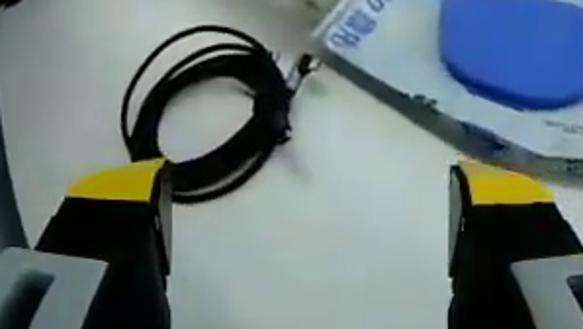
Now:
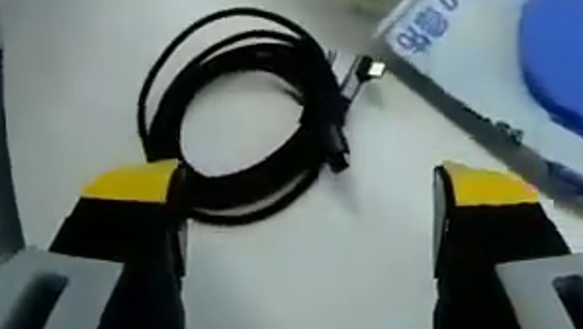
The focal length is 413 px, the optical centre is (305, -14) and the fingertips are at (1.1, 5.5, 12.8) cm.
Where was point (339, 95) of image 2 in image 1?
[284, 87]
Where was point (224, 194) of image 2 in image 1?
[185, 178]
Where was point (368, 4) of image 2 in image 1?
[309, 13]
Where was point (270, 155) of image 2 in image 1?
[227, 141]
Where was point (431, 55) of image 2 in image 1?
[361, 49]
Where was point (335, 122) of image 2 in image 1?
[281, 109]
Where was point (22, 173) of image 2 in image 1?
[24, 195]
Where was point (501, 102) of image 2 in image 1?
[423, 81]
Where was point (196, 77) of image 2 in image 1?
[168, 88]
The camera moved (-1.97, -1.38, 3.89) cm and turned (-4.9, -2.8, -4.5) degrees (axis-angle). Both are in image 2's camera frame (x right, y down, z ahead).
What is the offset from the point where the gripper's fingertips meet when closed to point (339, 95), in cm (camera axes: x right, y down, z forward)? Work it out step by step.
Match in image 1: (284, 87)
Lens distortion: small
With the camera's turn undone = (284, 87) rotated by (4.9, 2.8, 4.5) degrees = (298, 49)
Parallax in y = 49 - 95 = -46 px
Pixels from centre = 49 - (-14) = 63 px
Depth = (focal length * move down - pixels from centre * move ahead) / parallax = (413 * (-1.38) - 63 * 3.89) / (-46) = (-569.94 - 245.07) / (-46) = -815.01 / (-46) = 17.7 cm
Right of the camera = (x - centre x) * depth / focal length = (339 - 305) * 17.7 / 413 = 1.5 cm
Down from the camera = (y - centre y) * depth / focal length = (95 - (-14)) * 17.7 / 413 = 4.7 cm
From the fingertips = (right, down, depth) - fingertips = (1.5, 4.7, 17.7) - (1.1, 5.5, 12.8) = (0.4, -0.8, 4.9) cm
Between the fingers? no
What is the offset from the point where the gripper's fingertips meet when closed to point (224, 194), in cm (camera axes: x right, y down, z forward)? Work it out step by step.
Match in image 1: (185, 178)
Lens distortion: noticeable, but triangulation still works here
With the camera's turn undone = (185, 178) rotated by (4.9, 2.8, 4.5) degrees = (198, 126)
Parallax in y = 126 - 194 = -68 px
Pixels from centre = 126 - (-14) = 140 px
Depth = (focal length * move down - pixels from centre * move ahead) / parallax = (413 * (-1.38) - 140 * 3.89) / (-68) = (-569.94 - 544.6) / (-68) = -1114.54 / (-68) = 16.4 cm
Right of the camera ≈ -3.7 cm
Down from the camera ≈ 9.2 cm
From the fingertips = (right, down, depth) - fingertips = (-3.7, 9.2, 16.4) - (1.1, 5.5, 12.8) = (-4.8, 3.7, 3.6) cm
Between the fingers? no
